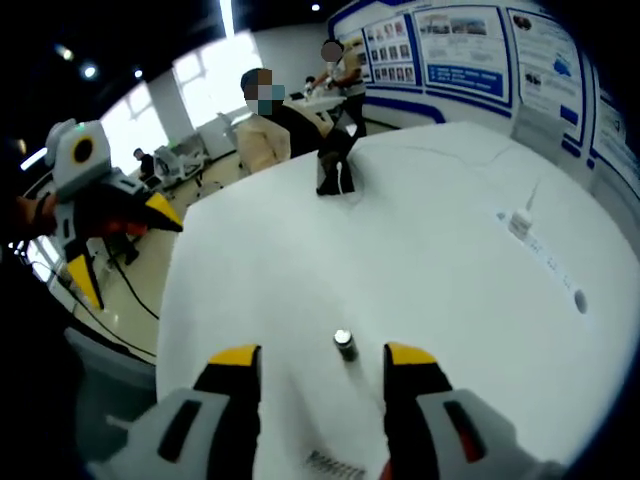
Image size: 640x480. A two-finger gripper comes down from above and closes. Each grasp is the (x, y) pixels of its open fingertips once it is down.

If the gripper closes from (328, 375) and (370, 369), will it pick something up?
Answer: No

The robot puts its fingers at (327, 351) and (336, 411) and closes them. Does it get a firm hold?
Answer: No

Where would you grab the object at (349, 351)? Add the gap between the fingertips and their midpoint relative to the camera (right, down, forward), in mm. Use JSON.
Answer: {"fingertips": [[327, 355], [366, 340]], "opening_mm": 36, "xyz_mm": [20, 86, 164]}

